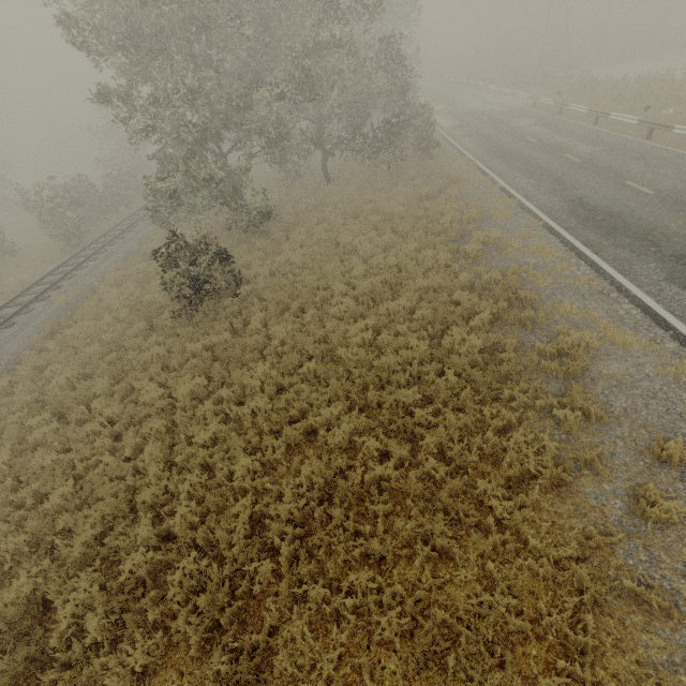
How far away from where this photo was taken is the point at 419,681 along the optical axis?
424 cm

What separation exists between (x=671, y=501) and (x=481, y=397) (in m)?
3.19

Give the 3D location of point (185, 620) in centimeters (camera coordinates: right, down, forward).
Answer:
(-239, 422, 522)

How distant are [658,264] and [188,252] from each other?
1394 centimetres

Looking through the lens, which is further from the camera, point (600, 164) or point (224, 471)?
point (600, 164)

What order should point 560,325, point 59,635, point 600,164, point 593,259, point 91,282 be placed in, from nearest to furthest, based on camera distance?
point 59,635 → point 560,325 → point 593,259 → point 600,164 → point 91,282

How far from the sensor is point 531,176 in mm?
16109

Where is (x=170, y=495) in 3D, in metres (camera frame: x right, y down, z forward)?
(-3.63, 3.22, 7.23)

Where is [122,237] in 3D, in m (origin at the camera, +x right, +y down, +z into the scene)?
(-13.73, -6.58, 21.38)

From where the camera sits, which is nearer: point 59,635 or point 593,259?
point 59,635

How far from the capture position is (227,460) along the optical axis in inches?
295

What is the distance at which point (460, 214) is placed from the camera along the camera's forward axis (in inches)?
587

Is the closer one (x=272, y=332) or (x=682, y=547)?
(x=682, y=547)

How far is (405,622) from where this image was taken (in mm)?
4855

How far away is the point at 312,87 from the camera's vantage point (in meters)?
13.9

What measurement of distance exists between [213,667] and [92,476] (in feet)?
15.5

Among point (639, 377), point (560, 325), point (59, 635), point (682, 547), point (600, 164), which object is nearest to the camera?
point (682, 547)

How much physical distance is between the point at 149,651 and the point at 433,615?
4.18 meters

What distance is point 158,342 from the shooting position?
467 inches

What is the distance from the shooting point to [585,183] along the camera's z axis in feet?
46.2

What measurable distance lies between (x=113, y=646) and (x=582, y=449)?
8.34 meters
